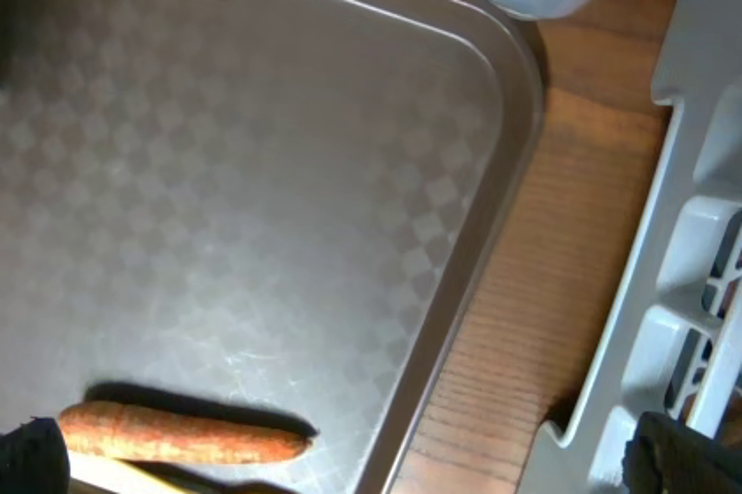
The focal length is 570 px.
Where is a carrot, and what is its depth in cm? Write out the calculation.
Position in the image: (127, 433)
Edge pixels: (180, 461), (186, 417)
Span in the image = √((186 − 180)² + (461 − 417)²) = 44 px
Real span ≈ 2.1 cm
Depth = focal length × real span / span in the image = 570 × 2.1 / 44 = 27.2 cm
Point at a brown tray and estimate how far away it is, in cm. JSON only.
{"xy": [194, 217], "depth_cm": 28.0}
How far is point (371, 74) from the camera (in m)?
0.258
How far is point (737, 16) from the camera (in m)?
0.192
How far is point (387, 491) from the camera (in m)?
0.284
